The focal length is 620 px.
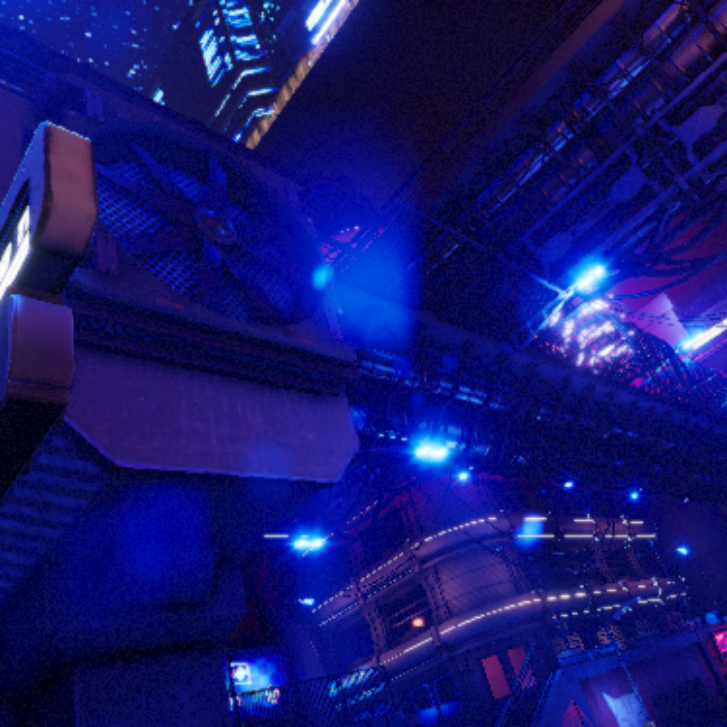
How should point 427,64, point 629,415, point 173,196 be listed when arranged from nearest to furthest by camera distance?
point 173,196
point 629,415
point 427,64

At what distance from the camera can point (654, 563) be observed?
150 feet

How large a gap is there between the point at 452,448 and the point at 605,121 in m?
11.0

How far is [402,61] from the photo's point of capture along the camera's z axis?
234ft

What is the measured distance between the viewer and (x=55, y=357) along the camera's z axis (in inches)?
134

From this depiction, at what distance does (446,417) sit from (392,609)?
76.3 ft

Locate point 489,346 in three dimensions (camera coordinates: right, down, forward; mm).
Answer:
(3485, -455, 16629)

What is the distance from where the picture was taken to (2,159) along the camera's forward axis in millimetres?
8726

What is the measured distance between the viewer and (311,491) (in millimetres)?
9111

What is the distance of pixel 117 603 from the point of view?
8.78 meters

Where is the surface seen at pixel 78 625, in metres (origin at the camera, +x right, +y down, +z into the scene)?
(-3.71, 3.46, 8.38)

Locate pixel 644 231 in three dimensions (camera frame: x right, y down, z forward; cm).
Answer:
(832, -386, 1776)

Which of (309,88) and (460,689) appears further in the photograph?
(309,88)

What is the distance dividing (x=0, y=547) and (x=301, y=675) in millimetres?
23559

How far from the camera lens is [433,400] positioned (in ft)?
55.7

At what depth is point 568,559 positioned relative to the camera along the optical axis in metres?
38.2

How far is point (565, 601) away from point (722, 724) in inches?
364

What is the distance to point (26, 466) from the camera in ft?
13.2

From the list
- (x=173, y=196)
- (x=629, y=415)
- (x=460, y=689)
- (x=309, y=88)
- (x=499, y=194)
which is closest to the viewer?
(x=173, y=196)

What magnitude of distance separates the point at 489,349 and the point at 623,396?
808cm

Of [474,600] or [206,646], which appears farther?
[474,600]

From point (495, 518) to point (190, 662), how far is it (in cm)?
2682

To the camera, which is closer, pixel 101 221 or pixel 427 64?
pixel 101 221
